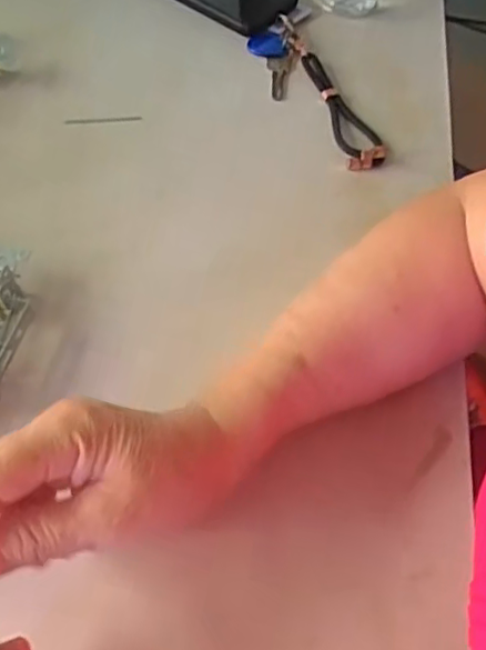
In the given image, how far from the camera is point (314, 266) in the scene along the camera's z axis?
47.7 cm

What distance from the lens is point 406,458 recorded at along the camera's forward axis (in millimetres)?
410

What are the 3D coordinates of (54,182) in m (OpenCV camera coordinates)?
(-0.146, -0.110, 0.502)

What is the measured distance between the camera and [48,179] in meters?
0.503

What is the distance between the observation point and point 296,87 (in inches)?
22.90

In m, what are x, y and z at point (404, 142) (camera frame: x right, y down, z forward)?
(0.131, -0.149, 0.556)

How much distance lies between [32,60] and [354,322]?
37.6cm

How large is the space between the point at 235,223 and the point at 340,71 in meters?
0.193

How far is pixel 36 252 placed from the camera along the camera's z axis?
0.460 metres

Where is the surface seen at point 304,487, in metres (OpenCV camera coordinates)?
(0.035, 0.094, 0.386)

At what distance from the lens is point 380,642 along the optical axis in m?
0.346

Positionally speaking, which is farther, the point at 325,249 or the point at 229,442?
the point at 325,249

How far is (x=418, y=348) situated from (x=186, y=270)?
0.562 ft

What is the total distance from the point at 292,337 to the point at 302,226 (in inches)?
6.48

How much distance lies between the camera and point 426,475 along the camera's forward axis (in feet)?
1.332

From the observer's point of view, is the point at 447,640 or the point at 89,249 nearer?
the point at 447,640

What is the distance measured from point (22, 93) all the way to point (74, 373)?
0.274m

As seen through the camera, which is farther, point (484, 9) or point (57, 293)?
point (484, 9)

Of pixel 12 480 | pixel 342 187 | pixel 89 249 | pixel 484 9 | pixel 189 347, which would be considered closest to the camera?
pixel 12 480

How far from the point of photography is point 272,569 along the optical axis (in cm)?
35.6

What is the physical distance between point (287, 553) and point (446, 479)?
11.1cm

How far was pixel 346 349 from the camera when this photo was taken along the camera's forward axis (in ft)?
1.189

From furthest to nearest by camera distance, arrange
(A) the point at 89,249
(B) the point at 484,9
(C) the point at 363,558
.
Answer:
(B) the point at 484,9 → (A) the point at 89,249 → (C) the point at 363,558
